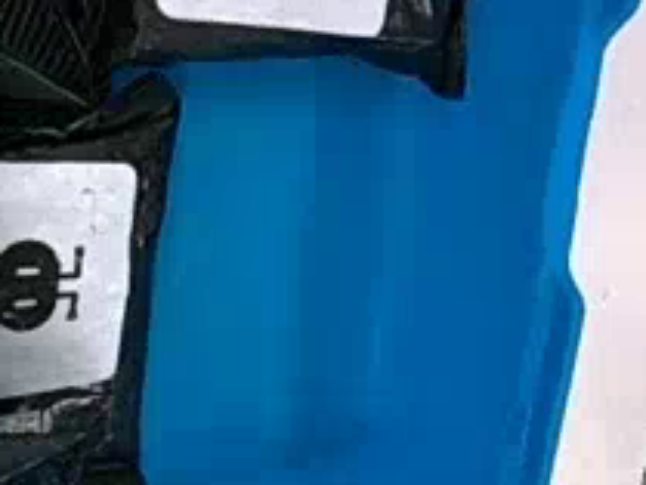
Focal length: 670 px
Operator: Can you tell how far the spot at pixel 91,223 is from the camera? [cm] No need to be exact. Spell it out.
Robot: eighteen centimetres
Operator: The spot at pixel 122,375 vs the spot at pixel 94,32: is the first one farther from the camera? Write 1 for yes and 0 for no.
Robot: 1
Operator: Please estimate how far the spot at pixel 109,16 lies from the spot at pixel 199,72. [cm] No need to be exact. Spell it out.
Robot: five centimetres
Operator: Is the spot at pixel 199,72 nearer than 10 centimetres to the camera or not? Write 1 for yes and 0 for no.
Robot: 0
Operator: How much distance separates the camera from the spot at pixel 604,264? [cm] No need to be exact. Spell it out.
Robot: thirty-three centimetres
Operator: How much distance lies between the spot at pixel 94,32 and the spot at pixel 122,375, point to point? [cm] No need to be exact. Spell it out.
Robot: ten centimetres
